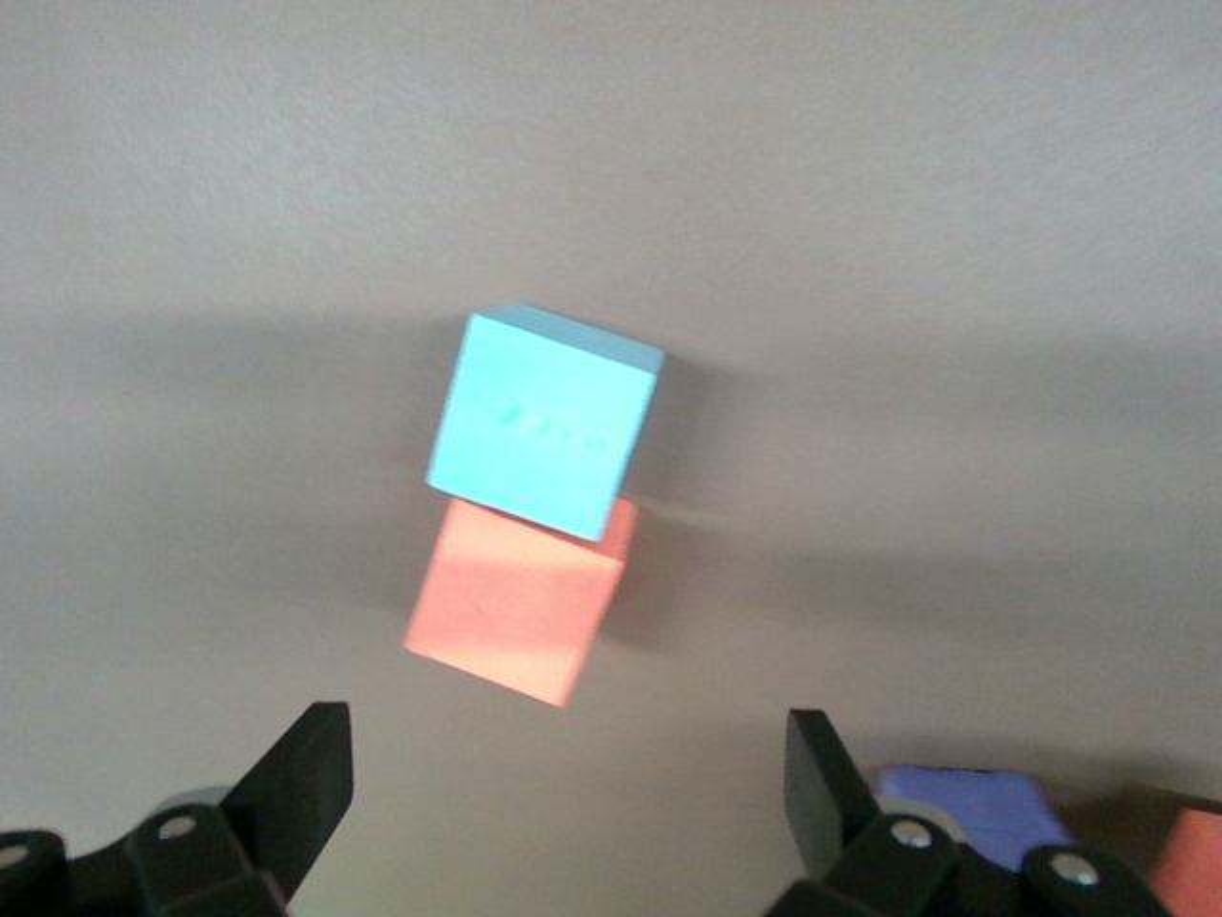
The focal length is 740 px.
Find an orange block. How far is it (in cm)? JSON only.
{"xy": [514, 608], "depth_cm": 25.6}
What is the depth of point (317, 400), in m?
0.304
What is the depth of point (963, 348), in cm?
27.3
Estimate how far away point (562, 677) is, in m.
0.262
